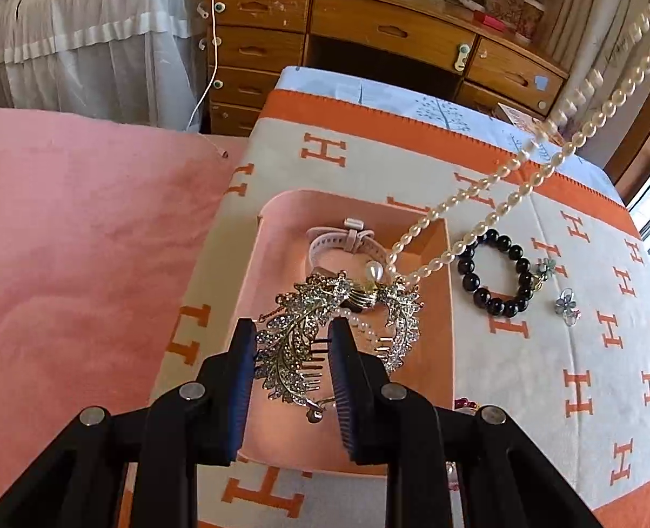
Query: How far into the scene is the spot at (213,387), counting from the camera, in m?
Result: Estimated at 0.077m.
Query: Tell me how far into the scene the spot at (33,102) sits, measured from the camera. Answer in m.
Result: It's about 0.898m away.
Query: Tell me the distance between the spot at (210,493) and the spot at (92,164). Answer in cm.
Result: They're about 52.7cm apart.
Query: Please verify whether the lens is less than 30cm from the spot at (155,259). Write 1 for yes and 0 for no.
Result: 0
